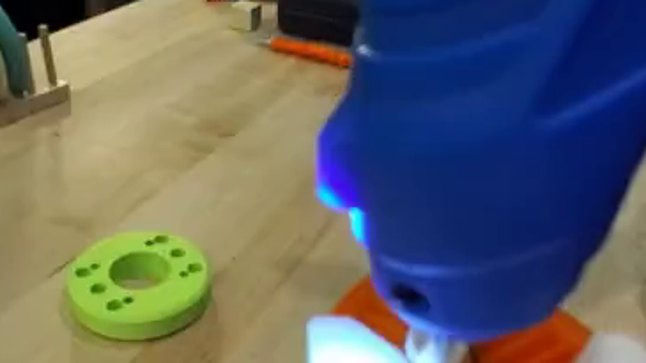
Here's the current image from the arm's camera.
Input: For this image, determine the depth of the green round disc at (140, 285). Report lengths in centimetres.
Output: 41.0cm.
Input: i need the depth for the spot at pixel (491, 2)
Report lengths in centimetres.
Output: 10.2cm.
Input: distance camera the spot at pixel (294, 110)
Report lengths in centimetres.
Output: 66.1cm.
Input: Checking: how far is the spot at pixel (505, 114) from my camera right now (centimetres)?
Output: 10.3cm.
